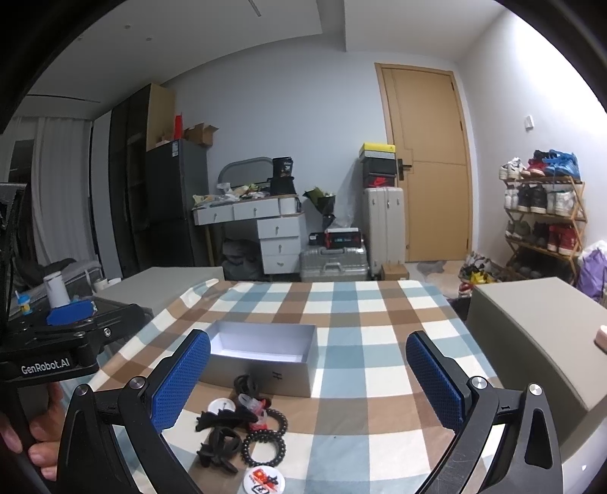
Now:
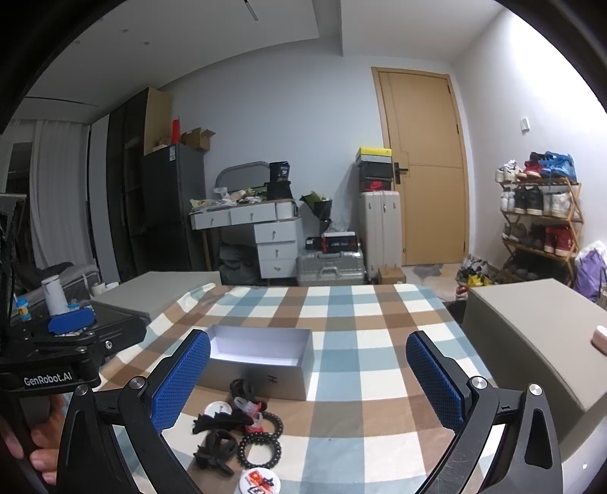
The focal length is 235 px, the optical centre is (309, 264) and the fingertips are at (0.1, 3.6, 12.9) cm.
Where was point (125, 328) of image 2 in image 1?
[124, 316]
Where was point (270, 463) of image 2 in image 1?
[274, 461]
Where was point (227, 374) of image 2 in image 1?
[231, 370]
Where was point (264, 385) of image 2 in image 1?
[269, 382]
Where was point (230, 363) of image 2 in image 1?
[234, 359]
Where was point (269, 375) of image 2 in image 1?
[273, 372]
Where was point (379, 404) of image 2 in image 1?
[384, 402]
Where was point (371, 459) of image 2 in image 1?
[376, 457]
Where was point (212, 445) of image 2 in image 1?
[215, 443]
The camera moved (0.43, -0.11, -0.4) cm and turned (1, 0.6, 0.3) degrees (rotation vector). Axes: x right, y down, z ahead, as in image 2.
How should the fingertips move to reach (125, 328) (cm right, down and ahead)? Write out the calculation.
Match in image 1: (124, 316)
Lens distortion: too large to triangulate
Estimated depth: about 11.2 cm
Right of the camera: about -11.8 cm
Down from the camera: about 4.1 cm
From the fingertips = (right, down, depth) - fingertips = (-11.8, 4.1, 11.2) - (0.1, 3.6, 12.9) = (-11.9, 0.5, -1.7) cm
If I closed now, would that point be between the fingertips? no
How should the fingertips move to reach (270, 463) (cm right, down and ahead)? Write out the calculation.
Match in image 1: (274, 461)
Lens distortion: too large to triangulate
Estimated depth: about 17.8 cm
Right of the camera: about -4.1 cm
Down from the camera: about 21.0 cm
From the fingertips = (right, down, depth) - fingertips = (-4.1, 21.0, 17.8) - (0.1, 3.6, 12.9) = (-4.2, 17.4, 4.9) cm
If I closed now, would that point be between the fingertips? no
